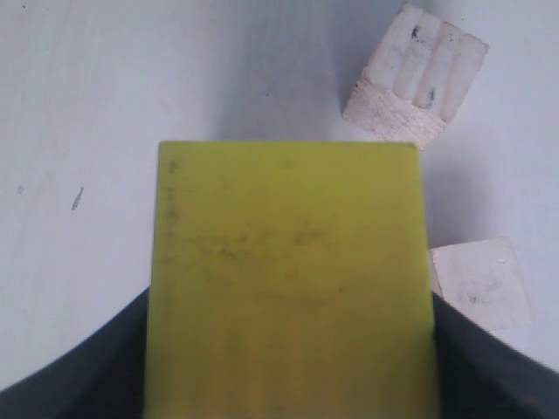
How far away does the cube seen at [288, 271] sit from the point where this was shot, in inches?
I'd say 3.5 inches.

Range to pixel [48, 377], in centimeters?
Its depth is about 7.2 centimeters.

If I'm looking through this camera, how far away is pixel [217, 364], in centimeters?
8.4 centimeters.

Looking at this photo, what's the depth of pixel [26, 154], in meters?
Approximately 0.247 meters.

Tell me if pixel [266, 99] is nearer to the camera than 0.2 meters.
No.

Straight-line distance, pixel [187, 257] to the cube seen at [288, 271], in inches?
About 0.8 inches.

